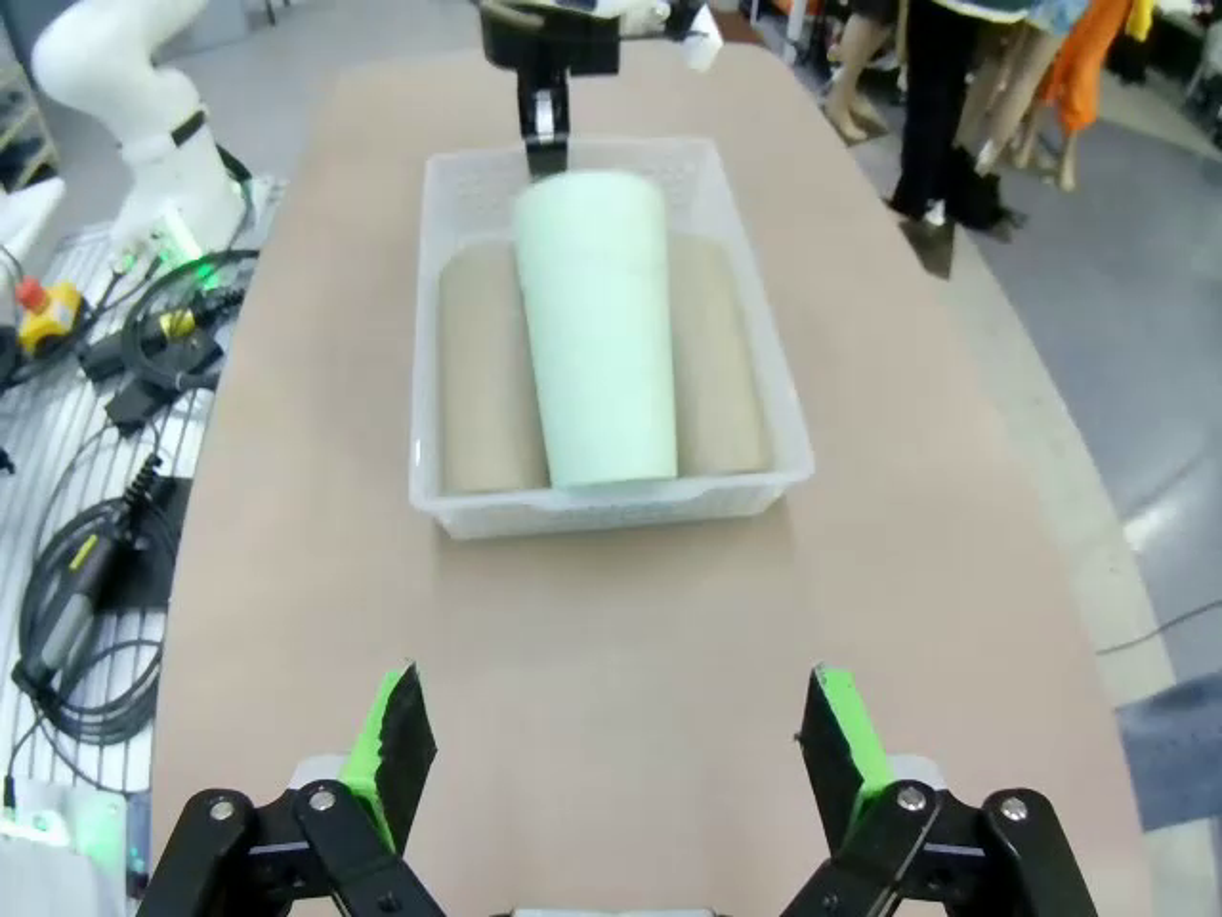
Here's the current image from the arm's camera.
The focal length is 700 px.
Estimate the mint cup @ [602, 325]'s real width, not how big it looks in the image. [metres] 0.072 m
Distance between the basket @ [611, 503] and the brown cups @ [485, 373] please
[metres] 0.100 m
